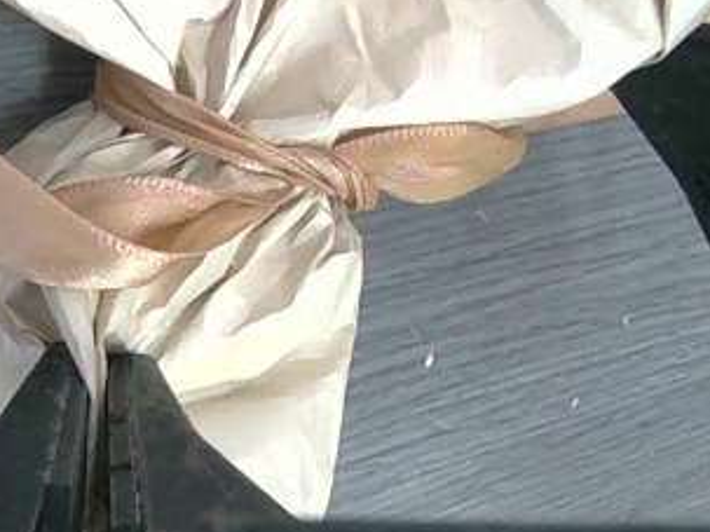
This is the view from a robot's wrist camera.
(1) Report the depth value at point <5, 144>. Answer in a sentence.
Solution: The z-distance from the camera to point <5, 144> is 16.1 cm.
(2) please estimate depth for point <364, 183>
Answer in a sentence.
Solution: Seen from the camera, point <364, 183> lies at a depth of 14.9 cm.
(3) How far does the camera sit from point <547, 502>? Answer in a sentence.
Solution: In camera coordinates, point <547, 502> has a depth of 26.3 cm.
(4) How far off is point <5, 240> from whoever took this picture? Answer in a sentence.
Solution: The distance from the camera to point <5, 240> is 12.3 cm.
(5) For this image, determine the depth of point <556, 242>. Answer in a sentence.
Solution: Point <556, 242> lies at roughly 24.7 cm from the camera.
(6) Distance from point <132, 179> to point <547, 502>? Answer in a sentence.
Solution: Taking depth into account, point <547, 502> and point <132, 179> are 16.5 cm apart.
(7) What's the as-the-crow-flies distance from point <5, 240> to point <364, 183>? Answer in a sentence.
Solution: The vector from point <5, 240> to point <364, 183> has a length of 5.3 cm.
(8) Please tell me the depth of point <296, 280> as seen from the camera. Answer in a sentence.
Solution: The picture puts point <296, 280> at a depth of 15.1 cm.
